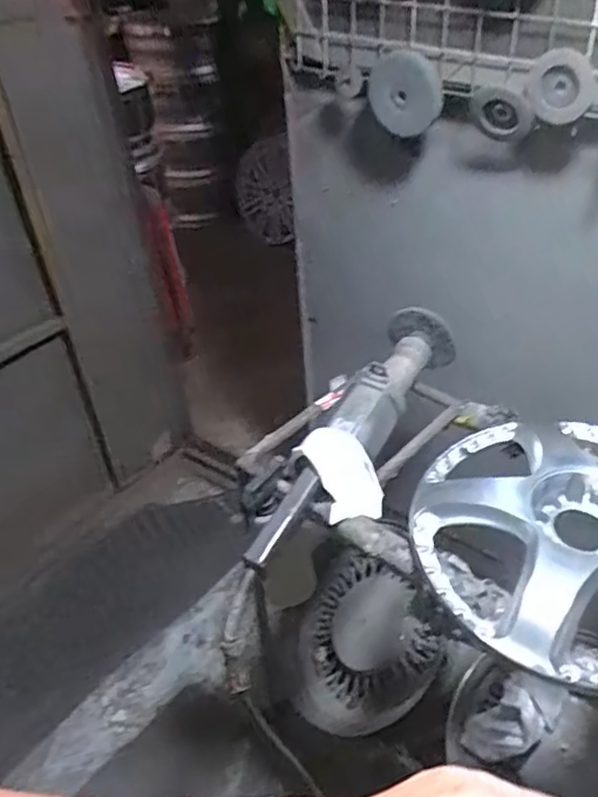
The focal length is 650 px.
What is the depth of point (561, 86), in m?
0.940
